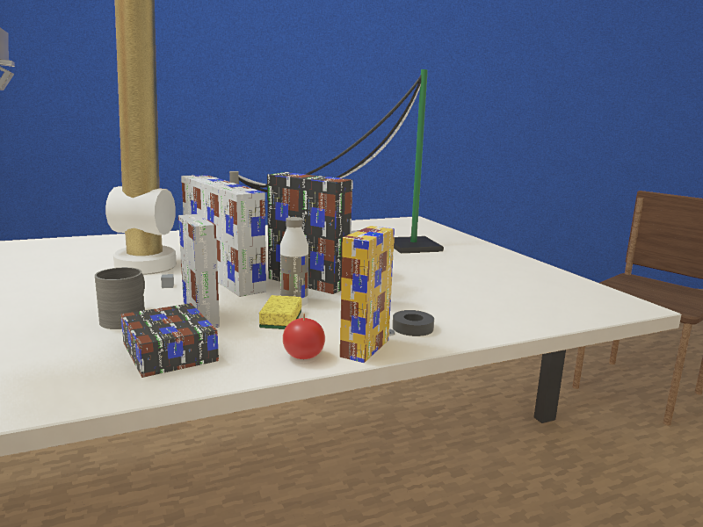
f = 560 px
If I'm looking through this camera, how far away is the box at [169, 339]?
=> About 737 mm.
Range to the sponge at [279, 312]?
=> About 897 mm.
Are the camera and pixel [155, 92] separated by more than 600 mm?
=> Yep.
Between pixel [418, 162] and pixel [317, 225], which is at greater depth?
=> Pixel [418, 162].
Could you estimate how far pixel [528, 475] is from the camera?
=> About 1874 mm.
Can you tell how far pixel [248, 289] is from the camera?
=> About 1050 mm.
